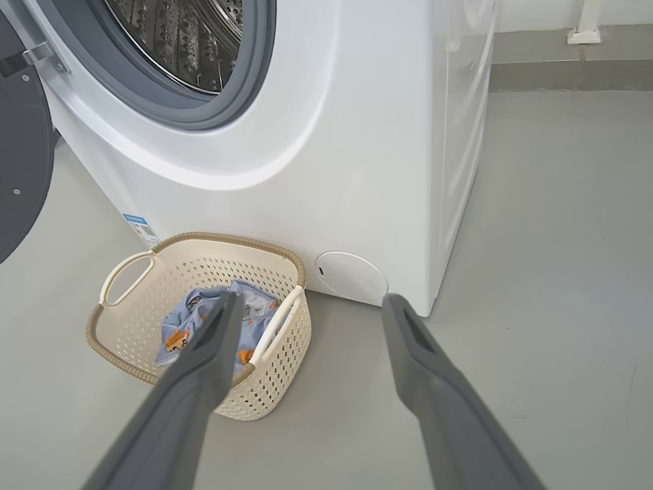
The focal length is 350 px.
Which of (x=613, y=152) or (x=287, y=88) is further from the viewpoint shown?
(x=613, y=152)

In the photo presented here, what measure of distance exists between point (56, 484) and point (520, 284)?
2.253ft

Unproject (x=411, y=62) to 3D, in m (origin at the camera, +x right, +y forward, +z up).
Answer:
(0.062, 0.264, 0.134)

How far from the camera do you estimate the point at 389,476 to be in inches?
14.96

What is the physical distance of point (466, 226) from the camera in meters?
0.621

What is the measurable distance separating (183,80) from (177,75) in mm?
12

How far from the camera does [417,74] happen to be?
0.267 m

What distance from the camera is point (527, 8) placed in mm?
940

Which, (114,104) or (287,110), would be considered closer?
(287,110)

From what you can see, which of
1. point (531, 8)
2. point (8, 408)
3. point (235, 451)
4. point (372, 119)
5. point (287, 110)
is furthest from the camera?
point (531, 8)

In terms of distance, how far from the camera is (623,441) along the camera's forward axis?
36.4 cm

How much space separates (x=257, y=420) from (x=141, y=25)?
0.552 m

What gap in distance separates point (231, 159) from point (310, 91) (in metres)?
0.161

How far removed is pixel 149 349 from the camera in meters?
0.519

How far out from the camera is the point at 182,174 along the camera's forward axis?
493 millimetres

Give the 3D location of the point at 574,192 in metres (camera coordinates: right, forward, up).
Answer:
(0.425, 0.631, 0.091)

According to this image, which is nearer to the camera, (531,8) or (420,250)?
(420,250)

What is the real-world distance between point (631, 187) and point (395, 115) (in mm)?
552

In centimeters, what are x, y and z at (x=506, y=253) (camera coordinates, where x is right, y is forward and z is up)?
(27.6, 56.6, -1.4)

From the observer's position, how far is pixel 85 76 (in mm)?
440

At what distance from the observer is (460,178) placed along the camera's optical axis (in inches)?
19.79

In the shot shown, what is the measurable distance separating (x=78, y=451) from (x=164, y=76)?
53.4 centimetres

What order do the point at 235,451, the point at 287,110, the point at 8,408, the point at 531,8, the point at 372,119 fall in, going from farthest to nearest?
the point at 531,8, the point at 8,408, the point at 235,451, the point at 287,110, the point at 372,119
